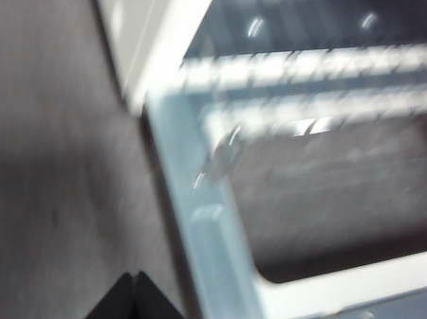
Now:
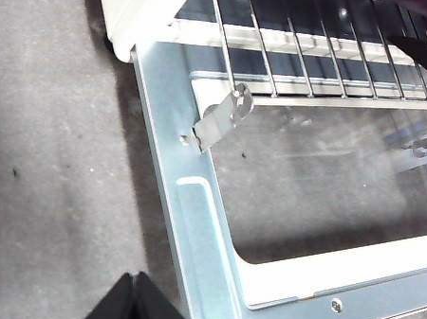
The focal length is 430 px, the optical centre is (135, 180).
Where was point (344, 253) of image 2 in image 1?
[373, 266]
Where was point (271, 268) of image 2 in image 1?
[297, 286]
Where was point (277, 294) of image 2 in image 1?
[300, 311]
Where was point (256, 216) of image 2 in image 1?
[287, 232]
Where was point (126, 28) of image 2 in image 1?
[139, 75]
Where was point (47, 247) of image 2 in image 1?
[85, 276]
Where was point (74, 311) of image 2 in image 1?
out of view
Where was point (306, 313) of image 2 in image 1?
out of view
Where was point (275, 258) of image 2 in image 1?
[309, 273]
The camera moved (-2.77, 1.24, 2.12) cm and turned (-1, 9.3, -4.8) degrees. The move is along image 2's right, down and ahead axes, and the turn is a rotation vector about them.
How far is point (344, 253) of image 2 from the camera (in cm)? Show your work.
In image 1: (373, 266)
Lens distortion: small
Without the rotation = (373, 266) rotated by (1, -9.3, 4.8) degrees = (281, 268)
Disparity in x = 281 − 344 = -63 px
Pixels from centre = 281 − 135 = 146 px
Depth = (focal length × move right − pixels from centre × move ahead) / disparity = (430 × (-2.77) − 146 × 2.12) / (-63) = (-1191.1 − 309.52) / (-63) = -1500.62 / (-63) = 23.8 cm
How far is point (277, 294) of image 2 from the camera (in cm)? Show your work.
In image 1: (300, 311)
Lens distortion: small
Without the rotation = (300, 311) rotated by (1, -9.3, 4.8) degrees = (213, 307)
Disparity in x = 213 − 277 = -64 px
Pixels from centre = 213 − 135 = 78 px
Depth = (focal length × move right − pixels from centre × move ahead) / disparity = (430 × (-2.77) − 78 × 2.12) / (-64) = (-1191.1 − 165.36) / (-64) = -1356.46 / (-64) = 21.2 cm
